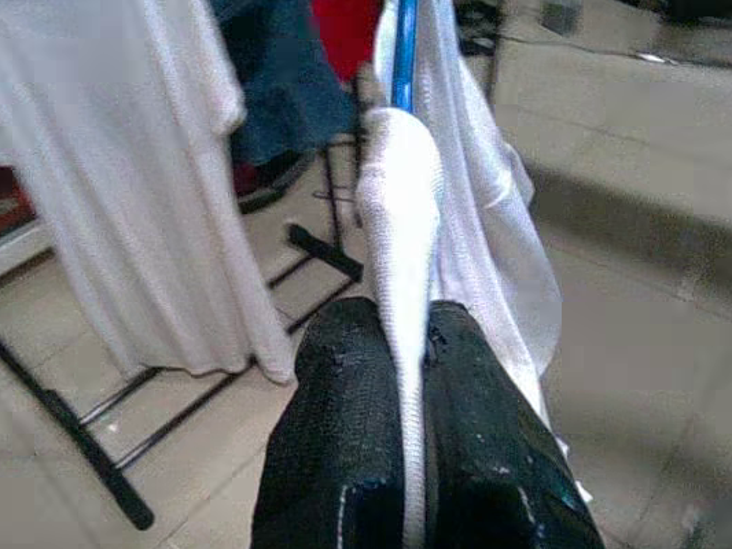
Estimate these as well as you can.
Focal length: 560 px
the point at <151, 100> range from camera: 30 inches
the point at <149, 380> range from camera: 44 inches
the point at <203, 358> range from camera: 44 inches
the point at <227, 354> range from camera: 43 inches
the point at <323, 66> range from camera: 34 inches
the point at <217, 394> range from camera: 42 inches
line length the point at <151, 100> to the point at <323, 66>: 11 inches
